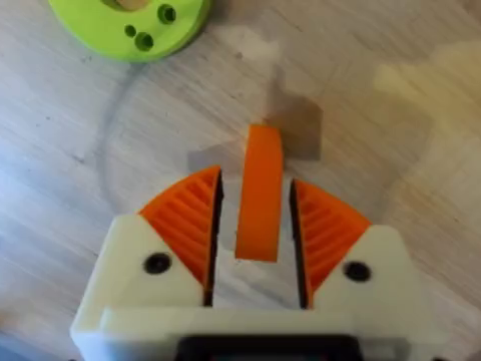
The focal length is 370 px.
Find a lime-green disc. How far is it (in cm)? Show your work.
Position in the image: (138, 35)
Endpoints: (69, 31), (197, 31)
Apparent span = 197 - 69 = 128 px
True span ≈ 6.9 cm
Distance = focal length · true span / apparent span = 370 · 6.9 / 128 = 19.9 cm
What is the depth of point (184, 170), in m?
0.25
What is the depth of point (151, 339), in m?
0.11
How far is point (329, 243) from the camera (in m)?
0.16
